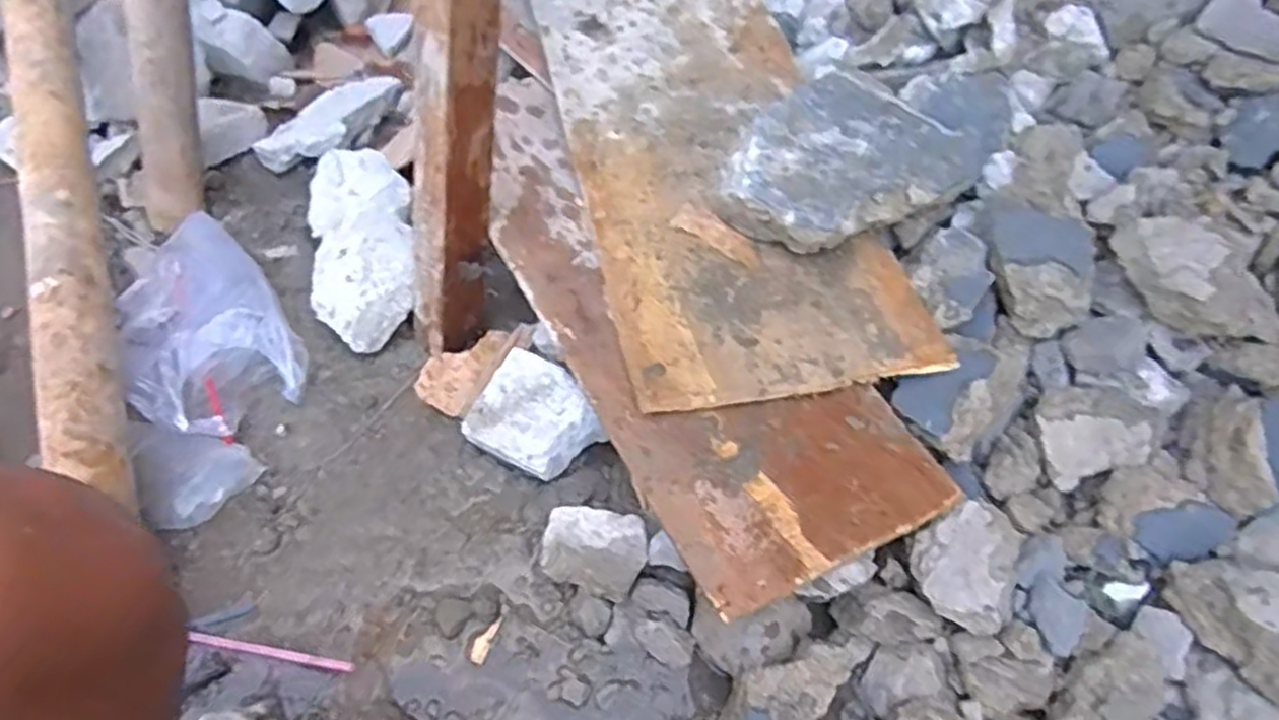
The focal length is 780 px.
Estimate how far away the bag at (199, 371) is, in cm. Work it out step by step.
Edges: (193, 212), (221, 507)
Actual span ≈ 29.5 cm
Span in pixels = √((221 - 193)² + (507 - 212)²) = 296 px
Depth = focal length × actual span / span in pixels = 780 × 29.5 / 296 = 77.7 cm
